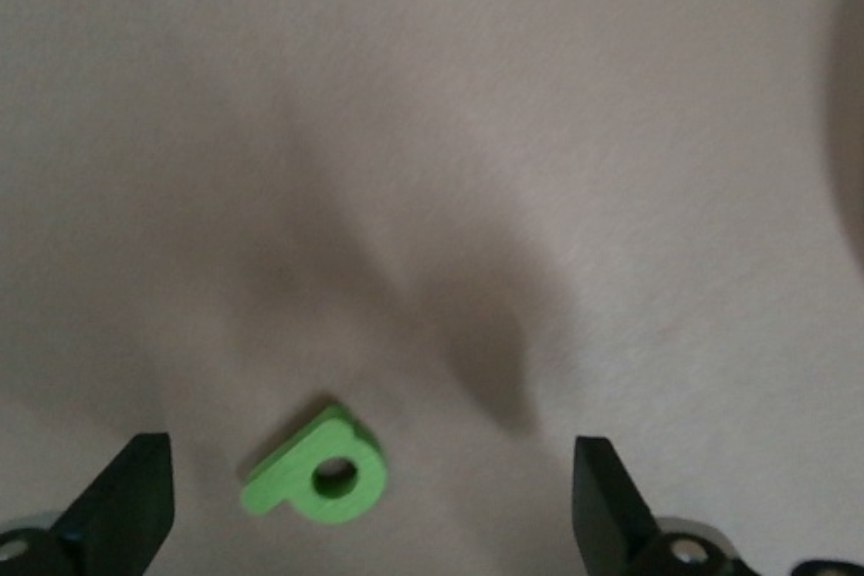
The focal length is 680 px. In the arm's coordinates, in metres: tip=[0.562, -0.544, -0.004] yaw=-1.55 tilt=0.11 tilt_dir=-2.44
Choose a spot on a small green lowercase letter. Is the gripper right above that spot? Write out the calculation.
Small green lowercase letter: at (314, 464)
Going straight down, the gripper lands at: (372, 475)
Gap right in the picture ≈ -0.013 m
Gap up in the picture ≈ 0.006 m
Picture right, in the arm's axes = (cos(yaw), sin(yaw)) = (cos(-1.55), sin(-1.55)) = (0.021, -1.000)
Picture up, in the arm's axes = (-sin(yaw), cos(yaw)) = (1.000, 0.021)
Move = gap right * picture right + gap up * picture up = -0.013 * (0.021, -1.000) + 0.006 * (1.000, 0.021) = (0.006, 0.013) m
Goal = tip + move = (0.562, -0.544) + (0.006, 0.013) = (0.568, -0.531) m
Distance to move = sqrt(0.006^2 + 0.013^2) = 0.014 m
Lined up (within 0.02 m)? 0.014 < 0.02, so yes
